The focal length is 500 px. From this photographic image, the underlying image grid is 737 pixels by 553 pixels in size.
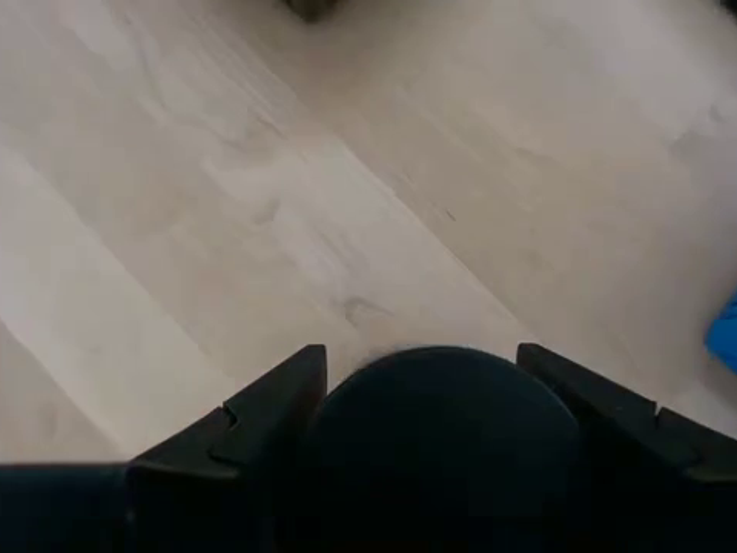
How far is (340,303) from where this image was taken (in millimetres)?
191

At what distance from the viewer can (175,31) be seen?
20.4 cm

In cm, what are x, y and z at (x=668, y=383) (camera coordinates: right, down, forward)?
(11.5, 4.1, 18.9)

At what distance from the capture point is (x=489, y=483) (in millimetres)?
69

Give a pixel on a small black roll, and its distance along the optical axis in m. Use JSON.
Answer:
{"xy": [416, 423], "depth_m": 0.071}

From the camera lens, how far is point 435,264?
0.193m

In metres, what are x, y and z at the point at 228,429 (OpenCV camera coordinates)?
(-0.019, 0.021, 0.067)

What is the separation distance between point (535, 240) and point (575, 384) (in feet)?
0.396

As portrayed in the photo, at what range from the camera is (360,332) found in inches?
7.44

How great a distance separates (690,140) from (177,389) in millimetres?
226

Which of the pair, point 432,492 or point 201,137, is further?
point 201,137

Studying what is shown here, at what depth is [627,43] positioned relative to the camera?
0.207 meters

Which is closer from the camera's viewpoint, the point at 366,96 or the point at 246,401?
the point at 246,401

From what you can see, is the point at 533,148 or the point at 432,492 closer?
the point at 432,492

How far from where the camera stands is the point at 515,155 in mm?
200

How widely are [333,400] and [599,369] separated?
14.9cm

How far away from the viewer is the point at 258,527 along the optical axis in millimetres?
64

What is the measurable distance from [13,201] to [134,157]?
0.050 meters
